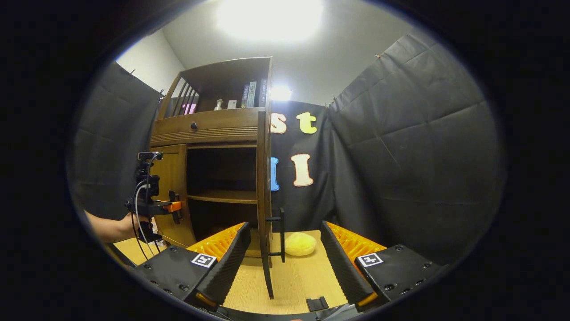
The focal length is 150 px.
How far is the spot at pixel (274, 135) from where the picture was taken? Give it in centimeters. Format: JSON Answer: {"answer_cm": 126.0}
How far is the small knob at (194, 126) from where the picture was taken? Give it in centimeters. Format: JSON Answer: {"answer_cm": 45.3}
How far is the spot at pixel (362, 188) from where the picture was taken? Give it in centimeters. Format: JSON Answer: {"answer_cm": 86.2}
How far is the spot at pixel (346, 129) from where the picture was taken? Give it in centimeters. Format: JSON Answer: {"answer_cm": 104.2}
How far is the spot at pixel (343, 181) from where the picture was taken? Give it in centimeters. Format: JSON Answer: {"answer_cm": 103.0}
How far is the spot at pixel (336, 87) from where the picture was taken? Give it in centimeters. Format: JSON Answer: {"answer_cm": 190.4}
